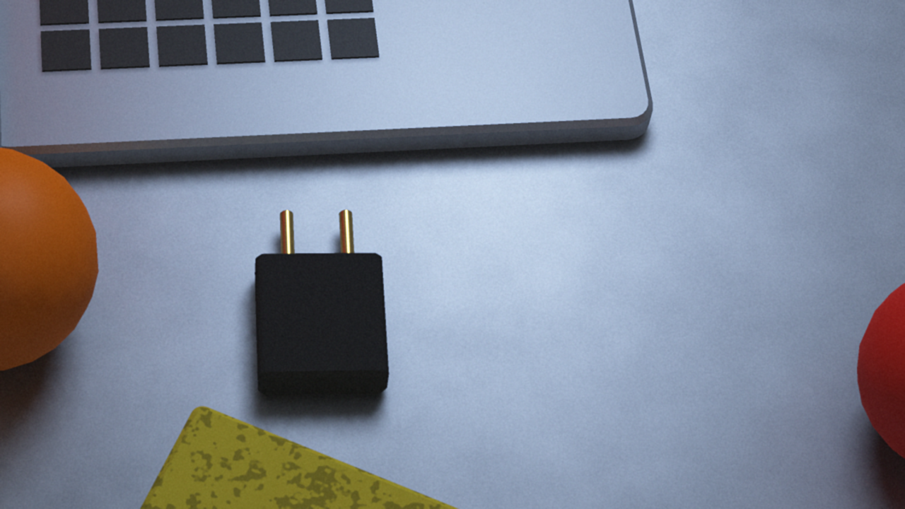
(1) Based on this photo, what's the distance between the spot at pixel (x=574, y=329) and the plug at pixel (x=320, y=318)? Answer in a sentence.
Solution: My estimate is 8.3 centimeters.
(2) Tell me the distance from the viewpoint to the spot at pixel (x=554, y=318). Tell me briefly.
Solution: Looks like 76.5 centimeters.
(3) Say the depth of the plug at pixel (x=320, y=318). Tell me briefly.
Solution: Approximately 74.2 centimeters.
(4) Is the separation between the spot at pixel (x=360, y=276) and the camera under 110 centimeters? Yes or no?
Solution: yes
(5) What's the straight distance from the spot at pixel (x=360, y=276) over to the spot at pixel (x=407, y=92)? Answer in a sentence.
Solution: The distance is about 7.5 centimeters.
